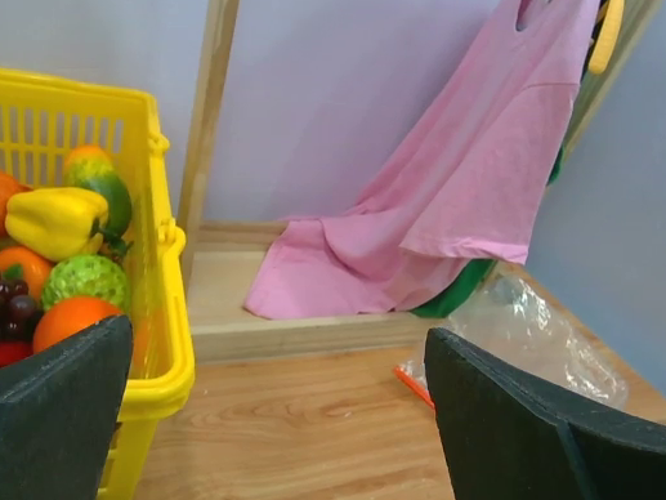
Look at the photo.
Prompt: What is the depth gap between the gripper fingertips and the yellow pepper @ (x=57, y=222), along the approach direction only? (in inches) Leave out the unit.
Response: 9.7

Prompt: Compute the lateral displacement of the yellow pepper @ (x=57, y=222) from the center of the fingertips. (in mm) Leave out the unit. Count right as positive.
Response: -209

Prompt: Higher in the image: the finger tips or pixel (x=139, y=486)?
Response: the finger tips

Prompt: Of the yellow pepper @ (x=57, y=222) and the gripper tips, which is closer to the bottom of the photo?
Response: the gripper tips

